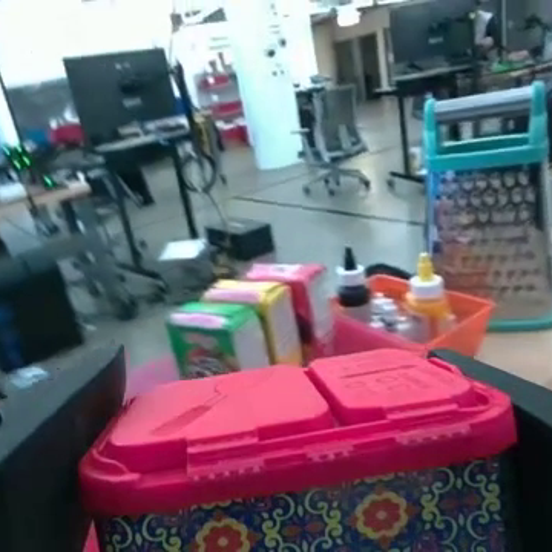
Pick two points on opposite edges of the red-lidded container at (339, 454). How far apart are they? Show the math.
True size ≈ 6.0 cm
Edges: (91, 450), (505, 450)
Size in pixels = 505 - 91 = 414 px
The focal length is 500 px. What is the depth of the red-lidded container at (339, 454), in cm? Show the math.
Depth = focal length × true size / size in pixels = 500 × 6.0 / 414 = 7.2 cm
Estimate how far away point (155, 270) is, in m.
3.713
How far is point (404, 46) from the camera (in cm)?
404.7
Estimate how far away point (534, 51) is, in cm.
445.8
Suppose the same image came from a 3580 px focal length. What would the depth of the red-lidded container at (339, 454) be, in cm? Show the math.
Depth = focal length × true size / size in pixels = 3580 × 6.0 / 414 = 51.9 cm
